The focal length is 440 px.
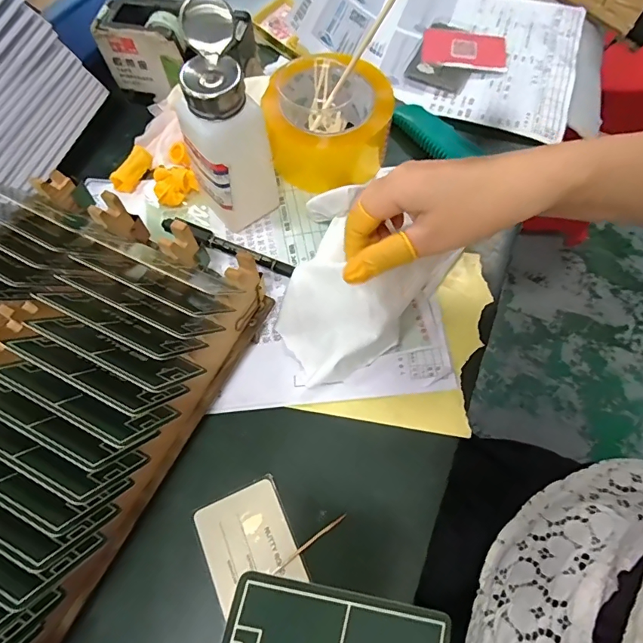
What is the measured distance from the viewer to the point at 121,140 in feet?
1.399

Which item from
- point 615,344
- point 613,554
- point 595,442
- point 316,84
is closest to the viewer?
point 613,554

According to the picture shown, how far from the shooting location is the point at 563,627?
0.306m

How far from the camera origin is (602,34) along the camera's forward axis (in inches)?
19.41

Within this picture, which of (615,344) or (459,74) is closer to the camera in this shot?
(459,74)

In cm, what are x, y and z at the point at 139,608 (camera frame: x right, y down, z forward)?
(-11.0, 17.3, 26.6)

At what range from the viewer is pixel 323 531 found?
11.18 inches

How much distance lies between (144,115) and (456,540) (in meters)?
0.493

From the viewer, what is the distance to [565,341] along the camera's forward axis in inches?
43.76

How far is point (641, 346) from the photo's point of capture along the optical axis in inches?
43.40

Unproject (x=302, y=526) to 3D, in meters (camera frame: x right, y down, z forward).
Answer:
(-0.012, 0.133, 0.285)

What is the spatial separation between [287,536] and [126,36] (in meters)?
0.420

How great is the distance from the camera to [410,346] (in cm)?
33.3

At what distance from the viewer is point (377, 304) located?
12.43 inches

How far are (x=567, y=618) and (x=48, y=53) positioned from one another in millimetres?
577

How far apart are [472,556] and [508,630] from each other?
5.7 centimetres

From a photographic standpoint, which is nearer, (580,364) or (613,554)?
(613,554)

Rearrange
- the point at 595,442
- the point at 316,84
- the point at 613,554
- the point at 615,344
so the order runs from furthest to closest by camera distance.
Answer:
the point at 615,344, the point at 595,442, the point at 316,84, the point at 613,554

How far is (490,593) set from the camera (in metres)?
0.355

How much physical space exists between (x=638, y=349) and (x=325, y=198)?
43.48 inches

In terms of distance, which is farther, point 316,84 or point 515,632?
point 316,84

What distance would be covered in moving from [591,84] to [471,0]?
164mm

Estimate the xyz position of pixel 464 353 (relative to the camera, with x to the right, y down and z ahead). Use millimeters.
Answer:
(109, 24, 336)
